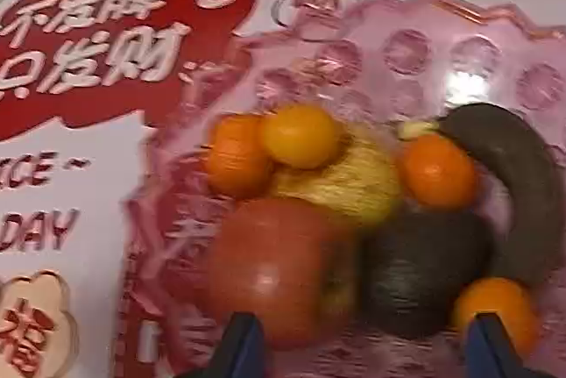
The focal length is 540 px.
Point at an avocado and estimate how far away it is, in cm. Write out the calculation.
Location: (422, 256)
Edges: (426, 210), (426, 335)
Size in the image = 335 - 210 = 125 px
Physical size ≈ 6.0 cm
Distance = focal length × physical size / size in the image = 540 × 6.0 / 125 = 25.9 cm
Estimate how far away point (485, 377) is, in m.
0.100
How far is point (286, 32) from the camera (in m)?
0.314
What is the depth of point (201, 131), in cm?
28.3
